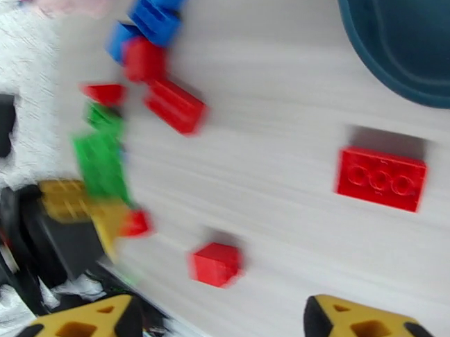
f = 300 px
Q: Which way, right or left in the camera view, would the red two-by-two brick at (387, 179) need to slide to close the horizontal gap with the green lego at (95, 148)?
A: left
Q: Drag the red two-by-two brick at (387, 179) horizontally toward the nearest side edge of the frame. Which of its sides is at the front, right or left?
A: right
